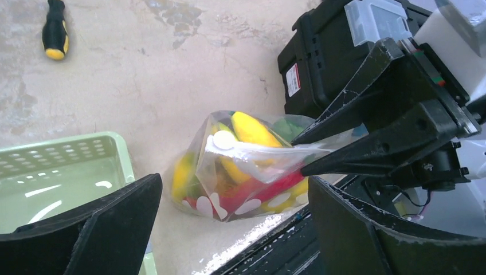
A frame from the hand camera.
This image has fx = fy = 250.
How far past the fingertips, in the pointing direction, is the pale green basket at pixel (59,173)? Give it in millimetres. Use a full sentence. Along where the gripper points, the separation between its tips and the pale green basket is 100 millimetres.
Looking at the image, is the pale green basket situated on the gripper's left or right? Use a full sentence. Relative to the end effector, the pale green basket falls on the left.
